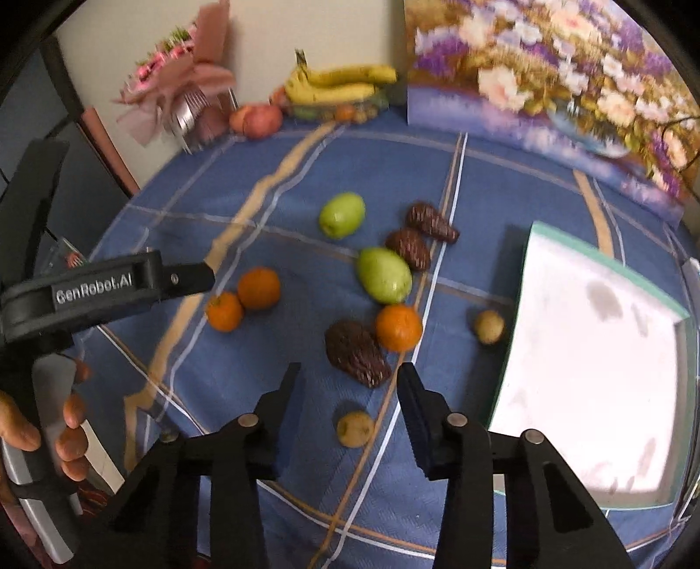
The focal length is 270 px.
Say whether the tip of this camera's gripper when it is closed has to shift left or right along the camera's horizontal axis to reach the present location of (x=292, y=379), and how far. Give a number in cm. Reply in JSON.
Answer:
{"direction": "left", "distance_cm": 2.3}

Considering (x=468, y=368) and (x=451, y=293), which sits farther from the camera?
(x=451, y=293)

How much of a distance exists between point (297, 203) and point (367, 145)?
0.489 ft

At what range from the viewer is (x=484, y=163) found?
292 millimetres

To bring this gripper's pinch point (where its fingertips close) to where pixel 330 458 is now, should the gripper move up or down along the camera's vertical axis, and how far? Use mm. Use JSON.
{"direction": "down", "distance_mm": 76}

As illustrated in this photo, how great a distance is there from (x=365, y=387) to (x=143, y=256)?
0.16 meters

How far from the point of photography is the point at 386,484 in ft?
0.50

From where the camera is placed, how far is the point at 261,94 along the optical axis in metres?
0.47

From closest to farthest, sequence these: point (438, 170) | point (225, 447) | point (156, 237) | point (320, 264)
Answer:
point (225, 447)
point (320, 264)
point (438, 170)
point (156, 237)

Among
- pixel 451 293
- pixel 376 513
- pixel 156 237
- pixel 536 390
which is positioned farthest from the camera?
pixel 156 237

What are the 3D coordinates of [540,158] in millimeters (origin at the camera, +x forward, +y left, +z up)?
(295, -301, 223)

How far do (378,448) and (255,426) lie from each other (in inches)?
4.91

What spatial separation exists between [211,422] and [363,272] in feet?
0.59

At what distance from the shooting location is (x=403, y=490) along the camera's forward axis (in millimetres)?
147

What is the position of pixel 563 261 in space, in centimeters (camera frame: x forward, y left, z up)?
(20.7, -21.9, 4.0)

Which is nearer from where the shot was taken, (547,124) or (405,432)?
(405,432)

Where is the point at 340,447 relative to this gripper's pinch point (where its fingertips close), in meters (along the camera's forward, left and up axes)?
(0.040, 0.007, -0.067)

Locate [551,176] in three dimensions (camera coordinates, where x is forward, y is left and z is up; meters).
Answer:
(0.270, -0.289, 0.176)

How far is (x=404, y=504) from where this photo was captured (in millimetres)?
142

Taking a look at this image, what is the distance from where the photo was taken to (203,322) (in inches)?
9.37

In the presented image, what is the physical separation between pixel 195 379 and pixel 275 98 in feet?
1.68

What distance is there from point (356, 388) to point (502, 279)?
6.27 inches

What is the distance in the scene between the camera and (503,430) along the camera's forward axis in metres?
0.15

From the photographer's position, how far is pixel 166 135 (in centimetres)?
40.0

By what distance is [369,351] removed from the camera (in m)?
0.18

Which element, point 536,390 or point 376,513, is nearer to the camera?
point 376,513

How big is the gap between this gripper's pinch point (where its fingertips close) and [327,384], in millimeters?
72
